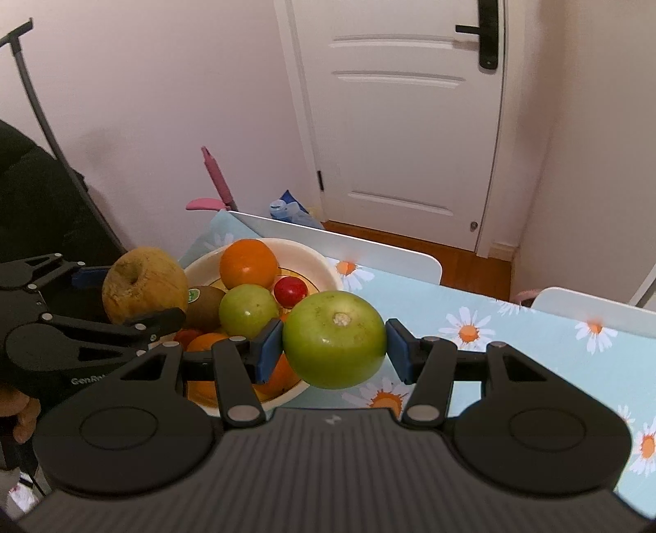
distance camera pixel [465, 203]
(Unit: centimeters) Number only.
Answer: 116.9
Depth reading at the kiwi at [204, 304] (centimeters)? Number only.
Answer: 27.3
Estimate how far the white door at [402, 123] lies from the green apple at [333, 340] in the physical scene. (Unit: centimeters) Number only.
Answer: 110.9
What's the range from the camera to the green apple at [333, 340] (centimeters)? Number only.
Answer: 11.6
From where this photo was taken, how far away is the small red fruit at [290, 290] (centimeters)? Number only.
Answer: 28.7
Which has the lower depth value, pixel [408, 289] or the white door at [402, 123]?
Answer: pixel [408, 289]
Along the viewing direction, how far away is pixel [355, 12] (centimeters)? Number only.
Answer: 81.7
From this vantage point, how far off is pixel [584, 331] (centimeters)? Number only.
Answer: 22.5
